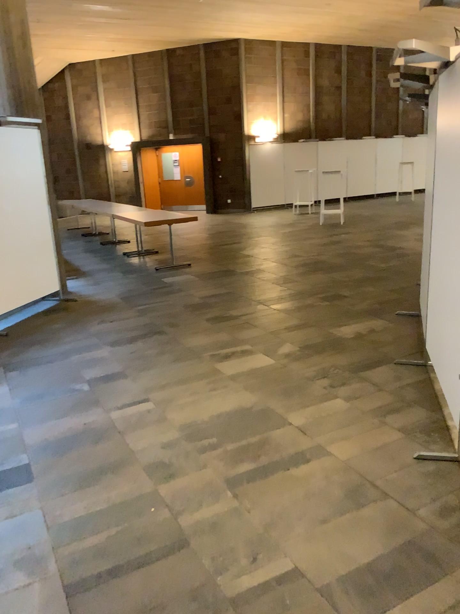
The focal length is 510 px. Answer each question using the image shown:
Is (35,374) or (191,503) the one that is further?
(35,374)

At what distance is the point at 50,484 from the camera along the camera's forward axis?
2.52 meters

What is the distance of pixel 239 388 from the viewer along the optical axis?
3482 mm

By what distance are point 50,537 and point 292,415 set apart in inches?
58.9

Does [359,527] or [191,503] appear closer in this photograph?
[359,527]

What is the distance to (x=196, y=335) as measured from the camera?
4551 mm

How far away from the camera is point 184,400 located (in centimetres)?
335

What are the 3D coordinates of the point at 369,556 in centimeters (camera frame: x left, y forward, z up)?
(-54, 197, -99)

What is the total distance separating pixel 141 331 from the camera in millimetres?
4746

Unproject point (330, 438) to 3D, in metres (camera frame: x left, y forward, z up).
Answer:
(-0.56, 2.79, -0.76)

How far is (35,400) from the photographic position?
3.44 m

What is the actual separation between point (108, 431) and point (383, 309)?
9.78 ft

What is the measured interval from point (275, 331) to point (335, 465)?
2.08m

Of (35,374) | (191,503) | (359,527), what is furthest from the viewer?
(35,374)

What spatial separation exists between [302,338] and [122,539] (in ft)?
8.37

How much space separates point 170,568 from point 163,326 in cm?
302

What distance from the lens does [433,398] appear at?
316cm

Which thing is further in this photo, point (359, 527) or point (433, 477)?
point (433, 477)

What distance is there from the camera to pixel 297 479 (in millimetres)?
2457

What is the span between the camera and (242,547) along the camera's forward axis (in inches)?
81.0

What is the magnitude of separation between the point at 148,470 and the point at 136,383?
110 cm

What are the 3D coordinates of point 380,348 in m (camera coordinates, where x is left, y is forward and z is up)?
(-1.20, 4.01, -0.37)

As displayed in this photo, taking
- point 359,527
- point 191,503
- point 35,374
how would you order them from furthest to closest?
point 35,374, point 191,503, point 359,527
